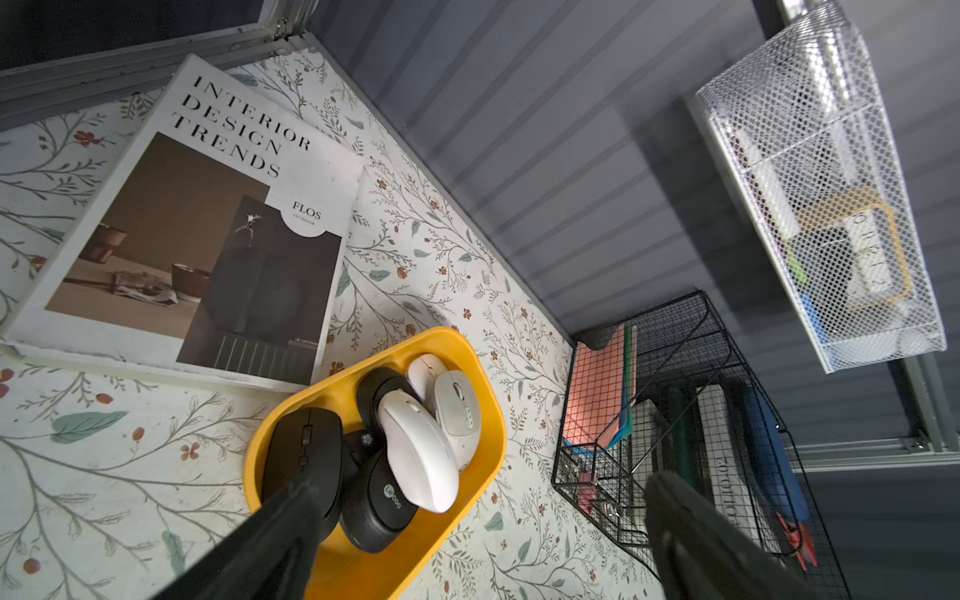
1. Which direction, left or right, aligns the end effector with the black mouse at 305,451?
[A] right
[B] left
[B]
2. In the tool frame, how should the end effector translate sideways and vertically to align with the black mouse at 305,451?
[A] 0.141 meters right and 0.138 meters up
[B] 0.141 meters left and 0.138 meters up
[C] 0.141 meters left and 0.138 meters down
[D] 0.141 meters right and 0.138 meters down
[C]
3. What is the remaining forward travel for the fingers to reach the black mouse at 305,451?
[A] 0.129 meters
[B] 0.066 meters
[A]
